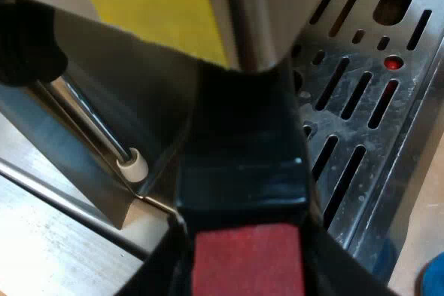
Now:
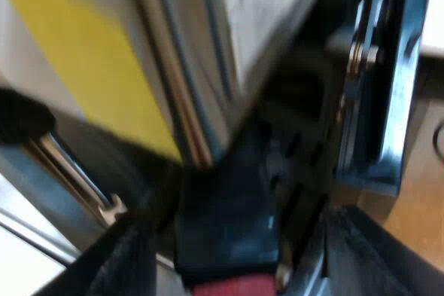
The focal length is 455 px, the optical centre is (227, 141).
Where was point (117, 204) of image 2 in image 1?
[136, 158]
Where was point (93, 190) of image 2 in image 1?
[112, 143]
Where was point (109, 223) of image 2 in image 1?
[128, 178]
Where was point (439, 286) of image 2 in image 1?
on the gripper
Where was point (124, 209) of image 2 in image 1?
[144, 164]
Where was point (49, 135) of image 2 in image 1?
[61, 78]
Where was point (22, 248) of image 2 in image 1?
[38, 207]
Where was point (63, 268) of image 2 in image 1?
[82, 228]
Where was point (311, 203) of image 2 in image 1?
[345, 158]
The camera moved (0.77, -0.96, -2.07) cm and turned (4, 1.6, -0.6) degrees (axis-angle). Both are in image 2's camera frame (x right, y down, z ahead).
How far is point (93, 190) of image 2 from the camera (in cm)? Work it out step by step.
In image 1: (112, 143)
Lens distortion: small
With the camera's turn undone = (112, 143) rotated by (-4, -1.6, 0.6) degrees = (98, 174)
Disparity in y = 174 - 190 = -16 px
Pixels from centre = 174 - 141 = 33 px
Depth = (focal length * move down - pixels from centre * move ahead) / disparity = (455 * (-0.96) - 33 * (-2.07)) / (-16) = (-436.8 - (-68.31)) / (-16) = -368.49 / (-16) = 23.0 cm
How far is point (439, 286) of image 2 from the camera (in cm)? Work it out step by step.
In image 1: it moves with the camera, so can't triangulate
Depth ~ 7.9 cm
